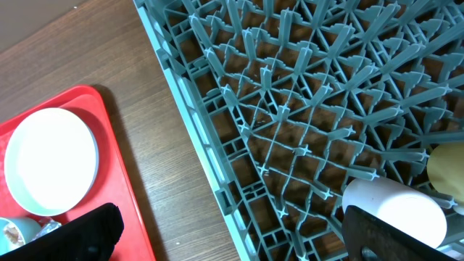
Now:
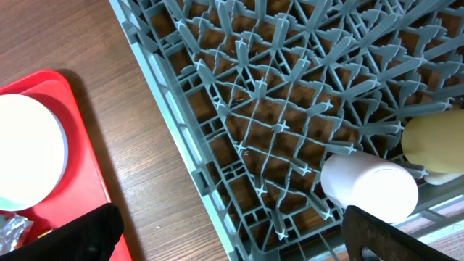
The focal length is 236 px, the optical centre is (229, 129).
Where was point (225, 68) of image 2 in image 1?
[248, 91]
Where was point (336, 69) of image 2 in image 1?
[357, 95]
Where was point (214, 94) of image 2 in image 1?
[237, 116]
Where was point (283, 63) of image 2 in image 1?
[305, 87]
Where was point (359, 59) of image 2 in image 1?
[382, 85]
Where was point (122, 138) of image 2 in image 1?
[147, 155]
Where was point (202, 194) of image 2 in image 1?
[225, 213]
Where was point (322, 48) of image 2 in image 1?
[343, 74]
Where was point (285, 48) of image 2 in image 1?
[307, 74]
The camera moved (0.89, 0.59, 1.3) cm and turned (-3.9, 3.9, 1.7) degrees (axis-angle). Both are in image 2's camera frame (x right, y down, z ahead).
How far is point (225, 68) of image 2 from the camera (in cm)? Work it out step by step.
Match in image 1: (248, 91)
Lens distortion: small
With the camera's turn undone = (248, 91) rotated by (3.9, -3.9, -1.7) degrees = (231, 74)
Disparity in x = 231 - 225 = 6 px, too small to triangulate
Depth ≈ 34.4 cm
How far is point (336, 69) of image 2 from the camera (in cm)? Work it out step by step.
Match in image 1: (357, 95)
Lens distortion: small
With the camera's turn undone = (357, 95) rotated by (3.9, -3.9, -1.7) degrees = (337, 76)
Disparity in y = 76 - 69 = 7 px, too small to triangulate
Depth ≈ 32.5 cm
